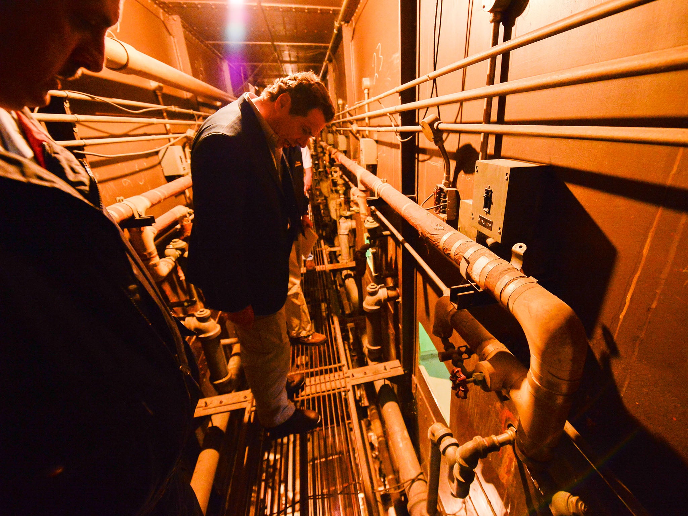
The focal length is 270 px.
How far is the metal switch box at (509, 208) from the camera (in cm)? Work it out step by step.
Edges: (509, 159), (509, 247)
Actual size ~ 31.9 cm
Size in pixels = 247 - 159 = 88 px
Distance = focal length * actual size / size in pixels = 270 * 31.9 / 88 = 97.9 cm
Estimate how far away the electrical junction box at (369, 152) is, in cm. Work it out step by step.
Edges: (368, 138), (369, 165)
Actual size ~ 31.3 cm
Size in pixels = sqrt((369 - 368)**2 + (165 - 138)**2) = 27 px
Distance = focal length * actual size / size in pixels = 270 * 31.3 / 27 = 313.0 cm
